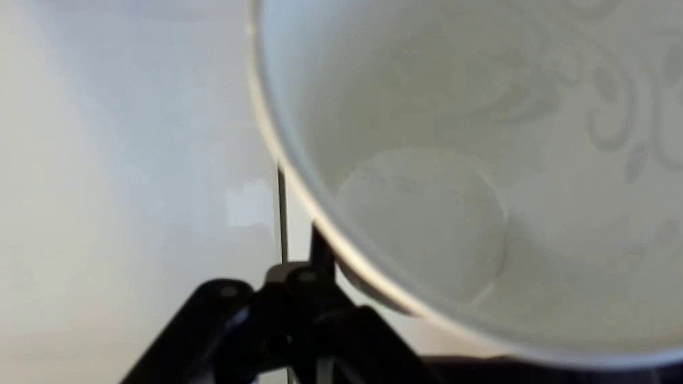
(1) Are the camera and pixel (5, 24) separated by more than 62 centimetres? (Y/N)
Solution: Y
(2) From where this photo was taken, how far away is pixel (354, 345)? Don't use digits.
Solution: Nine centimetres
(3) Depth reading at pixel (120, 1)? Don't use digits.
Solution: One hundred thirty-one centimetres
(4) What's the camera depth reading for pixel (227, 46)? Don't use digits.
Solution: One hundred thirty-six centimetres
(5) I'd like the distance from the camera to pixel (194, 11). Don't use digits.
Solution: One hundred thirty-four centimetres
